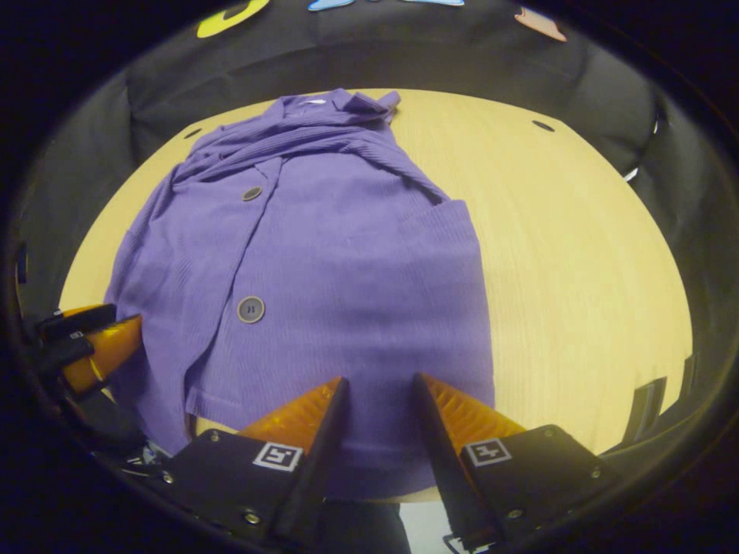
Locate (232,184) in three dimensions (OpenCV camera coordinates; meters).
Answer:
(-0.153, -0.117, 0.227)

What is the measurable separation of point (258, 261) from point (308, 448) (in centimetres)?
14.6

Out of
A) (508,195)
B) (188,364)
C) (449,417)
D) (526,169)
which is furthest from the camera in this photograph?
(526,169)

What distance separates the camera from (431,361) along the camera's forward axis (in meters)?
0.134

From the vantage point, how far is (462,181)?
0.225 m

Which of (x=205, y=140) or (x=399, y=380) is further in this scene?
(x=205, y=140)

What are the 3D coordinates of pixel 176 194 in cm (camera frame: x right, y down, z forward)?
(-24.9, -12.2, 22.9)

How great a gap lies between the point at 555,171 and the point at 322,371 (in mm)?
387

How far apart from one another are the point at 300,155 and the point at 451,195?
0.174 meters

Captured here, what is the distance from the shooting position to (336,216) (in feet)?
0.633

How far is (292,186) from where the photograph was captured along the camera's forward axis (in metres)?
0.216

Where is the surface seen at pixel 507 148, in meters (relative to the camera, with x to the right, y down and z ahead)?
(0.194, -0.210, 0.268)

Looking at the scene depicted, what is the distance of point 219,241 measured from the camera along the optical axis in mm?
183

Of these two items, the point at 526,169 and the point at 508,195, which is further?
the point at 526,169

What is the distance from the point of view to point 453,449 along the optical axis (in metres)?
0.064

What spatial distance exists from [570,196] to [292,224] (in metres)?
0.320

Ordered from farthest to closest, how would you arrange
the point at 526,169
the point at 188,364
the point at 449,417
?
the point at 526,169 > the point at 188,364 > the point at 449,417

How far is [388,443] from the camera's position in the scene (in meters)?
0.112

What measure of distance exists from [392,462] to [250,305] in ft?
0.475

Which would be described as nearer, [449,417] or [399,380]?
[449,417]

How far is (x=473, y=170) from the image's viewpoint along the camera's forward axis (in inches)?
9.27

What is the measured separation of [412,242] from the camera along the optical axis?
170 mm

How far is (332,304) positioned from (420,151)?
0.233 meters
